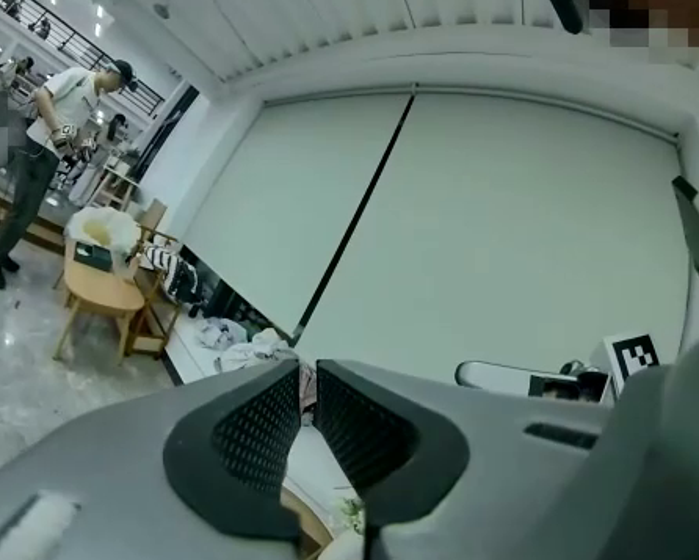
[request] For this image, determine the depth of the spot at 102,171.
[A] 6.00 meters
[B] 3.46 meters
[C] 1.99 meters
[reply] [C] 1.99 meters
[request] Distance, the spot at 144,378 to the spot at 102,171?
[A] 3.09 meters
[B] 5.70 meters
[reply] [A] 3.09 meters
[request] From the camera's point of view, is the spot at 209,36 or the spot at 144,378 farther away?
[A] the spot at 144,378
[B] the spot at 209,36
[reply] [B] the spot at 209,36
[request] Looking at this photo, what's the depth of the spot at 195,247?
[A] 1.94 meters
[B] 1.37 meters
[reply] [A] 1.94 meters
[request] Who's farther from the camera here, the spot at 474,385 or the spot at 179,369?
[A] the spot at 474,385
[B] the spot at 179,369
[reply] [B] the spot at 179,369
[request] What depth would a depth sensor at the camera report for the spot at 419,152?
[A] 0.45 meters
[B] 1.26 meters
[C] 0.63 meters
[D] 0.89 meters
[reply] [B] 1.26 meters
